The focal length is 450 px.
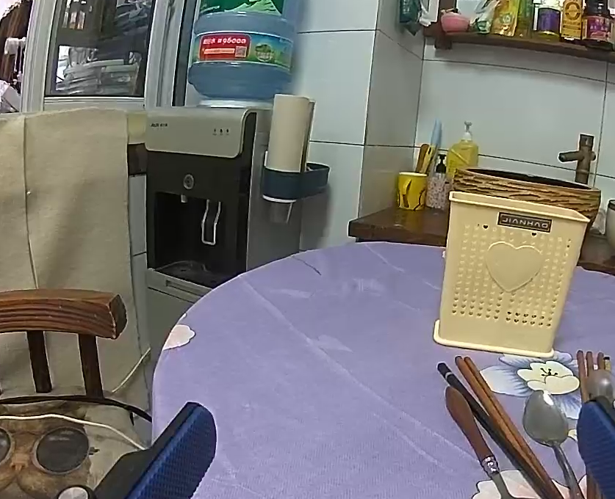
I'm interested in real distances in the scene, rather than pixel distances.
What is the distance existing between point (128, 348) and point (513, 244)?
1066mm

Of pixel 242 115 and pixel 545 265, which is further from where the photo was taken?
pixel 242 115

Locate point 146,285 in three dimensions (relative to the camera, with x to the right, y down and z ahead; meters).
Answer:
(-0.436, 0.089, 1.156)

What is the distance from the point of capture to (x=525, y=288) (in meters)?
0.408

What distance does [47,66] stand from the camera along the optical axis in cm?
87.3

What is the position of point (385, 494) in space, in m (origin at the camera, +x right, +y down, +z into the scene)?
(0.043, 0.151, 0.245)

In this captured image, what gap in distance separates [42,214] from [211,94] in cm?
48.0

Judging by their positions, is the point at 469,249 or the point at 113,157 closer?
the point at 469,249

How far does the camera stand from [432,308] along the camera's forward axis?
53.8 centimetres

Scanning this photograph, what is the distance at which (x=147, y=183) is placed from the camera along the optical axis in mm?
1093

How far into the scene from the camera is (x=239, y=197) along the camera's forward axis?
967 mm

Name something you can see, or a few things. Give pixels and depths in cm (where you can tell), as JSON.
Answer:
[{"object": "water dispenser", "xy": [223, 191]}, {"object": "cream perforated utensil holder", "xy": [508, 280], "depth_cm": 41.1}, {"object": "wooden-handled spoon", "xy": [497, 475], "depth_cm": 25.3}, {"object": "cat cushion", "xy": [23, 439]}]

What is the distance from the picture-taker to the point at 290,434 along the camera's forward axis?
1.005 ft

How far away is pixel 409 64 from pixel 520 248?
3.354ft

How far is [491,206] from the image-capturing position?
0.400 meters

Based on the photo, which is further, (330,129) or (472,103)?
(472,103)

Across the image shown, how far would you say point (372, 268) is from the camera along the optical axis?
668 mm

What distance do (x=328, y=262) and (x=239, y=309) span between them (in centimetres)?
21.0
